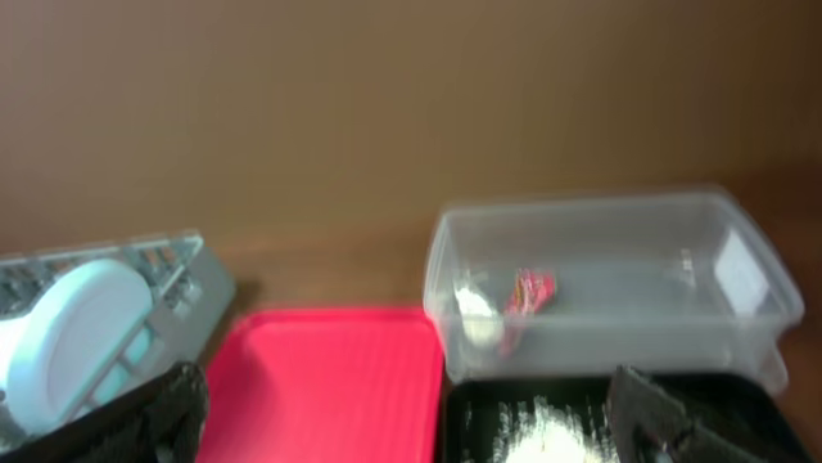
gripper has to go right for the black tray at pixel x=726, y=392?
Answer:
Yes.
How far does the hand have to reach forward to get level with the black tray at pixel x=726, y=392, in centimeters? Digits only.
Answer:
20.5
